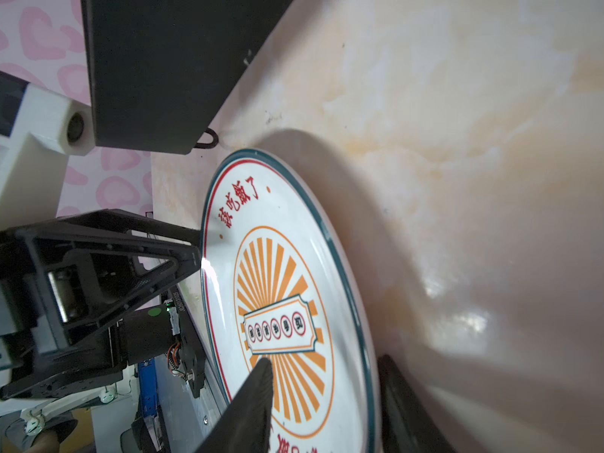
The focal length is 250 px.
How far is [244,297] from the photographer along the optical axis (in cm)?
18.8

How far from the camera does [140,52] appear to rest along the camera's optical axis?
0.129m

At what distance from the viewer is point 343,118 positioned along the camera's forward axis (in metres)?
0.106

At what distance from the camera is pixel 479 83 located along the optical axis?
0.066 metres

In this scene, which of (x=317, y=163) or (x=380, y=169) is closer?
(x=380, y=169)

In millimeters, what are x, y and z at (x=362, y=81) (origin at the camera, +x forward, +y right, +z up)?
(96, 24, 52)

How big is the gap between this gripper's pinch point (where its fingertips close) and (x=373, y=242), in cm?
5.0

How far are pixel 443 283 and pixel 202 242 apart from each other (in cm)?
18.8

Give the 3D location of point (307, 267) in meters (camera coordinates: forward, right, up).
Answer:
(0.123, 0.003, -0.018)

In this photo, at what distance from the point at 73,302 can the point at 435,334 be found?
18.4cm

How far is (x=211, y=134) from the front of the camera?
22.4 centimetres

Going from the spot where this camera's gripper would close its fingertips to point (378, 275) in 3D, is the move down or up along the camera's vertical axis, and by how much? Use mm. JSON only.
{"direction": "up", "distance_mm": 33}

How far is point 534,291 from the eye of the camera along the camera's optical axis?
0.060 m

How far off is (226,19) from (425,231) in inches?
5.02

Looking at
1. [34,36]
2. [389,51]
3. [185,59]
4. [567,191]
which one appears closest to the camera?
[567,191]

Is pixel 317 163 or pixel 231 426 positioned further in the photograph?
pixel 317 163

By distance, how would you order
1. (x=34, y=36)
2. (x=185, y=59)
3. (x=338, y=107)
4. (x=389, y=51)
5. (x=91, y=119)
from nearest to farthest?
(x=389, y=51)
(x=338, y=107)
(x=185, y=59)
(x=91, y=119)
(x=34, y=36)

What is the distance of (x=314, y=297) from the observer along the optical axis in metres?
0.121

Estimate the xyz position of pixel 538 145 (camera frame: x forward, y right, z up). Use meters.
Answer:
(0.057, 0.058, 0.018)

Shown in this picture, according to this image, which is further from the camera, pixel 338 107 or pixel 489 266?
pixel 338 107

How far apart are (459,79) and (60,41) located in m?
0.635

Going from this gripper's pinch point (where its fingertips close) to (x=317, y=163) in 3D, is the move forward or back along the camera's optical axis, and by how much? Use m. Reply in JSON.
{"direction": "forward", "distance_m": 0.029}

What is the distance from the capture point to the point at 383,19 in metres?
0.086

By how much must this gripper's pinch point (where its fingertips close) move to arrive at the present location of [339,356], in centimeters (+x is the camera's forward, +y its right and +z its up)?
(1.5, 0.9, -0.2)

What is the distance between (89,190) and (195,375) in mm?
441

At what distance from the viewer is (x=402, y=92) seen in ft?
0.275

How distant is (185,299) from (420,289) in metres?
0.347
